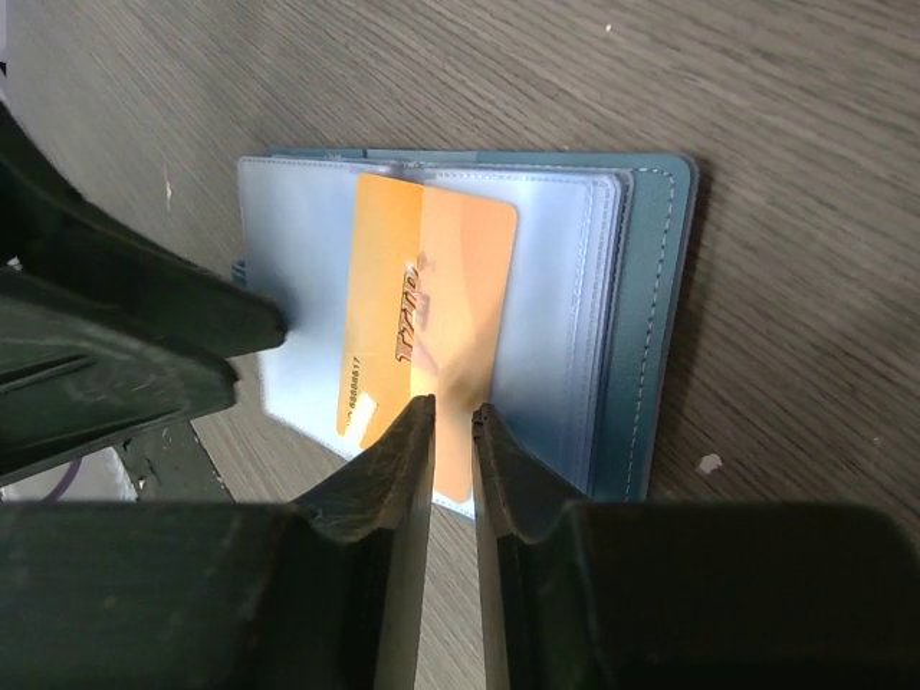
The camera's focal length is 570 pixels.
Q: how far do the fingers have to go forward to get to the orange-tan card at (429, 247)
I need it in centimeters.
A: Around 3.3 cm
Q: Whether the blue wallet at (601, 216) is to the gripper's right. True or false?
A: True
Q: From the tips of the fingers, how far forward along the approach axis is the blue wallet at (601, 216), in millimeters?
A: Around 13 mm
